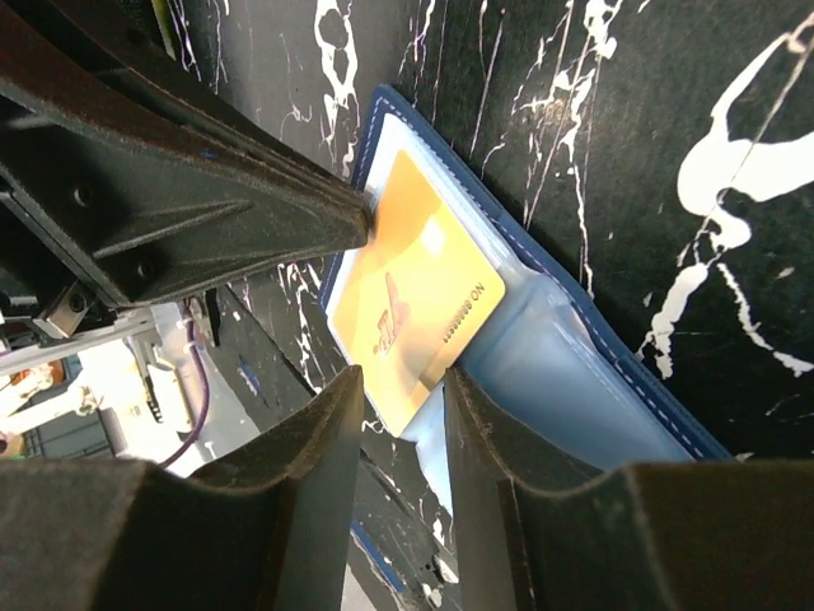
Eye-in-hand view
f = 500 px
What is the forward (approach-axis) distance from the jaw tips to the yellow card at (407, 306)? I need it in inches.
0.8 in
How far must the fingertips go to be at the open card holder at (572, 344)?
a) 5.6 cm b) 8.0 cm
a
